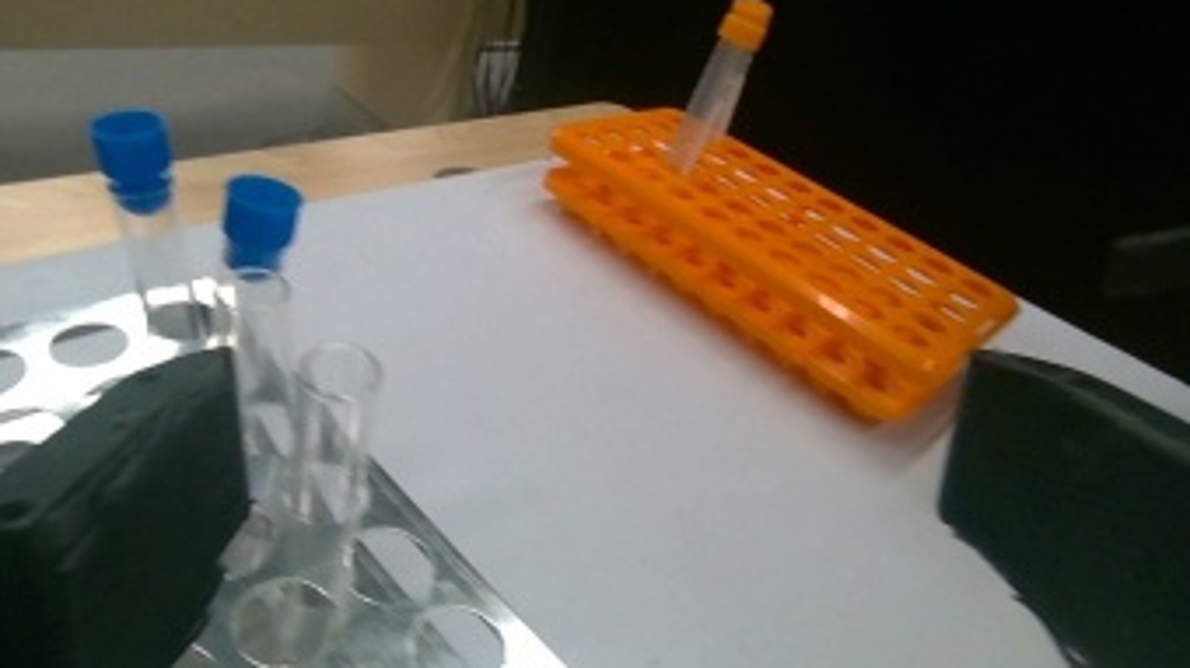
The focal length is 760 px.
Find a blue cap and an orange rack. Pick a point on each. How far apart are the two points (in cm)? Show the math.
Blue cap: at (264, 201), depth ≈ 16.1 cm
Orange rack: at (831, 288), depth ≈ 35.8 cm
Difference in the image plane ≈ 20.4 cm
Depth difference = 35.8 - 16.1 = 19.7 cm
Total distance = √(difference in the image plane² + depth difference²) = √(20.4² + 19.7²) = 28.4 cm
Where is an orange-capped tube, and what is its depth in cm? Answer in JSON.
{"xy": [747, 19], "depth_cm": 39.0}
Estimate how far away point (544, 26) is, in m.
1.405
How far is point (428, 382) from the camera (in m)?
0.315
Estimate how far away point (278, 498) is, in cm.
16.2
